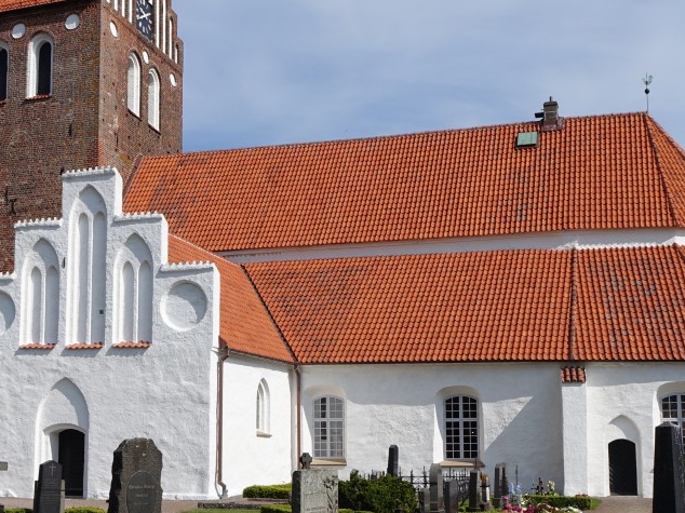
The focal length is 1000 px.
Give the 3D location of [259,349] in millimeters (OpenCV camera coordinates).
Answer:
(-2145, 2418, 25868)

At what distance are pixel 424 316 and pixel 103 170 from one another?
943 cm

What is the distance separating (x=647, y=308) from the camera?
26.1 m

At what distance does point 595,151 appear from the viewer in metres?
31.6

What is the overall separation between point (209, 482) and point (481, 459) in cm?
719

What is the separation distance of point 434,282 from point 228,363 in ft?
23.5

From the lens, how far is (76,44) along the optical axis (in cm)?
3159

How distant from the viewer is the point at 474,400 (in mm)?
26387

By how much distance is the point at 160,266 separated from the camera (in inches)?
991

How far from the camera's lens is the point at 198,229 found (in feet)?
106

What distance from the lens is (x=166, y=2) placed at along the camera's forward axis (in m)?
36.2

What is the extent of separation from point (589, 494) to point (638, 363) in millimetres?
3458

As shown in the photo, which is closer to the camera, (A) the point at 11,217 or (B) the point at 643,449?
(B) the point at 643,449

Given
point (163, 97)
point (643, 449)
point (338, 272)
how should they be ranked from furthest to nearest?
point (163, 97), point (338, 272), point (643, 449)

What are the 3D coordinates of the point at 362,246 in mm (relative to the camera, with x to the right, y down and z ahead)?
(618, -284, 30950)

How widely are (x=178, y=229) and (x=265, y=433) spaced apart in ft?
29.0

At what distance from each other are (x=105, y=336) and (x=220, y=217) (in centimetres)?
802

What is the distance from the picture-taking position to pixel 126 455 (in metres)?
15.7

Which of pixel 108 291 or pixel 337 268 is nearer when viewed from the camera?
pixel 108 291

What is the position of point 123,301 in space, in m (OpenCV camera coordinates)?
(-5.60, 1.17, 25.59)

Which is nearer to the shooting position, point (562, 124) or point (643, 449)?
point (643, 449)

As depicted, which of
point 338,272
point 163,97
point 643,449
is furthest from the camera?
point 163,97

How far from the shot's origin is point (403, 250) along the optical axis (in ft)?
101
